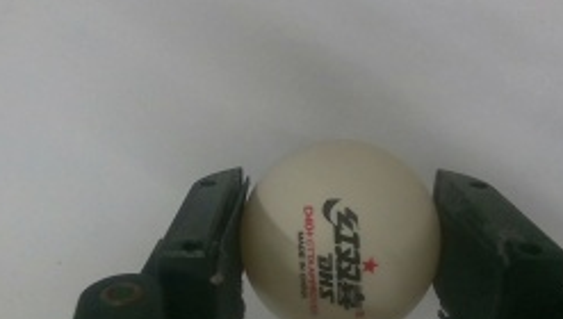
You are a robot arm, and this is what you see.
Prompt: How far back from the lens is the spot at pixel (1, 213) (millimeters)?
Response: About 175 millimeters

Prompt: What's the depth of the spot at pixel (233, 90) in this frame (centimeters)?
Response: About 18.6 centimeters

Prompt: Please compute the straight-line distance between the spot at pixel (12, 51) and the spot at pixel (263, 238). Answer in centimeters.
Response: About 15.4 centimeters

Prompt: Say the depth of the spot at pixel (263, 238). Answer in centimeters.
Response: About 8.2 centimeters

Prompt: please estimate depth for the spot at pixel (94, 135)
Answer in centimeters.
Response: About 18.1 centimeters

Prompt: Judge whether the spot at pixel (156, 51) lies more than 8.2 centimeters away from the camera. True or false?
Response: True

